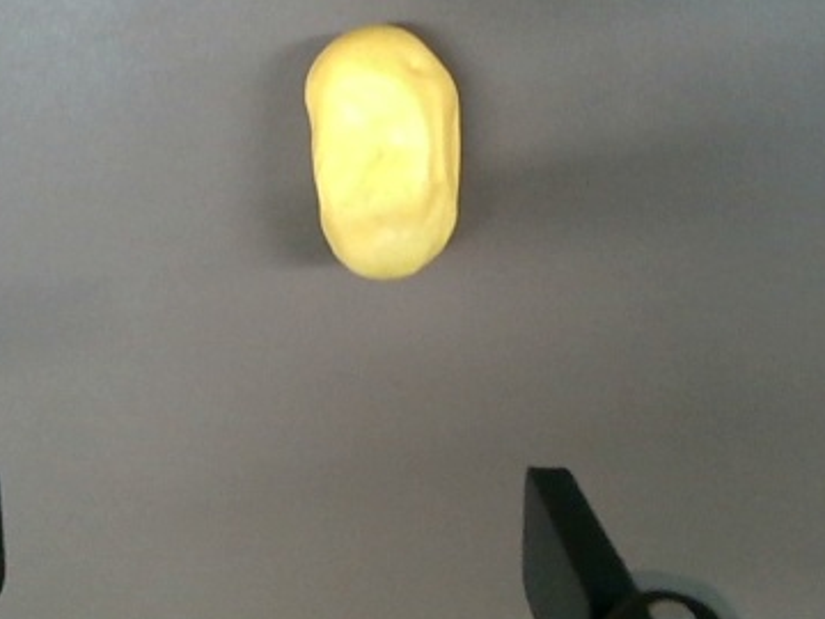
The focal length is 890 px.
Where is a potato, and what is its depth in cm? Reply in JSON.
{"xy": [376, 90], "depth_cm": 29.8}
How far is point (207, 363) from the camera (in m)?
0.37
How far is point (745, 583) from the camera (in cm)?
39.1
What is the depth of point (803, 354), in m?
0.37
